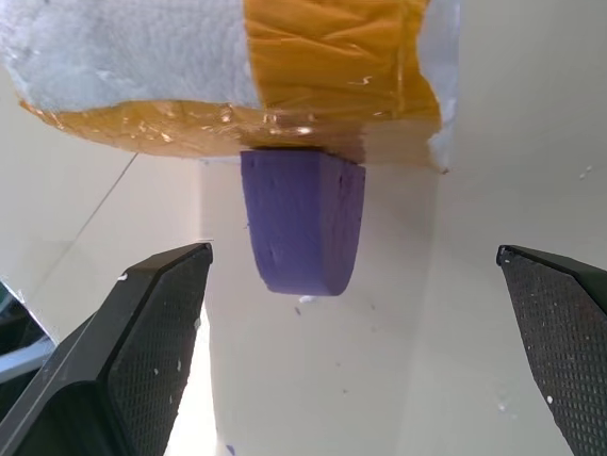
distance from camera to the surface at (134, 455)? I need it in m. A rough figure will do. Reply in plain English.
Relative to the camera, the surface at (134, 455) sits at a depth of 0.07 metres.
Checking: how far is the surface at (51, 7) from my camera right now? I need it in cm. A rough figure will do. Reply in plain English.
Looking through the camera, the surface at (51, 7) is about 8 centimetres away.
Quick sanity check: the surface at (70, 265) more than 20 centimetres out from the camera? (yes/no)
Yes.
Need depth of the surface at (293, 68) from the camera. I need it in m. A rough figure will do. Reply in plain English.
The surface at (293, 68) is at a depth of 0.07 metres.
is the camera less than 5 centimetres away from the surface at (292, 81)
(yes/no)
No.
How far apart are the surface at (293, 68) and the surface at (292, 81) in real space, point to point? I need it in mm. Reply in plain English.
The distance of the surface at (293, 68) from the surface at (292, 81) is about 2 millimetres.
